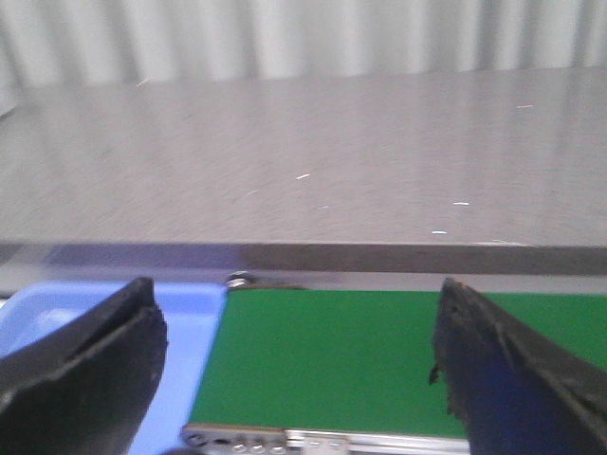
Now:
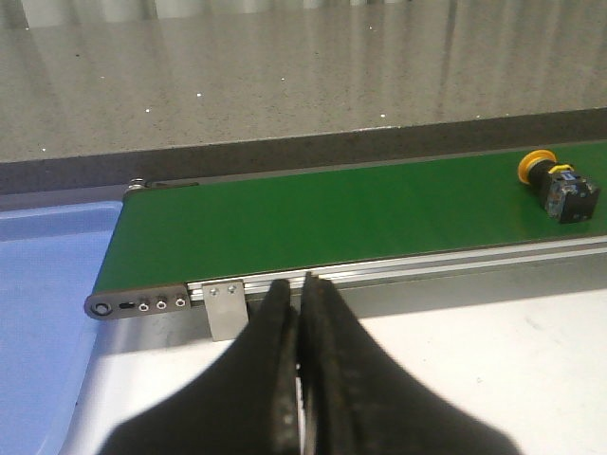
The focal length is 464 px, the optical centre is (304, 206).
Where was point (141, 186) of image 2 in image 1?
[242, 281]
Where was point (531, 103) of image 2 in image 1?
out of view
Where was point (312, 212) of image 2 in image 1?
[425, 346]
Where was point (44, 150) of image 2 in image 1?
[154, 229]
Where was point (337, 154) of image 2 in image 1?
[450, 265]
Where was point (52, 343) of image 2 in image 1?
[141, 454]
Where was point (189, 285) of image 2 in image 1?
[289, 433]
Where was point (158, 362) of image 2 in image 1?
out of view
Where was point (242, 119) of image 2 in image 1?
[348, 214]
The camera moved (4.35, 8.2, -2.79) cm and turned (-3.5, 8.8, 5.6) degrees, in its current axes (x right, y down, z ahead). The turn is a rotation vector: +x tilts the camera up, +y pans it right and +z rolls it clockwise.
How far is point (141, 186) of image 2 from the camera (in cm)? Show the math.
Same point in image 1: (242, 281)
Lens distortion: small
Corrected for the turn = (242, 281) rotated by (3.5, -8.8, -5.6) degrees = (175, 263)
Shift in y = 263 - 186 = 77 px
Pixels from centre = 263 - 206 = 57 px
Depth = (focal length · move down - pixels from centre · move ahead) / shift = (464 · 8.2 - 57 · (-2.79)) / 77 = (3804.8 - (-159.03)) / 77 = 3963.83 / 77 = 51.5 cm
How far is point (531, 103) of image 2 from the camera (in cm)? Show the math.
Same point in image 1: out of view, so can't triangulate
Depth by eye ≈ 56.7 cm
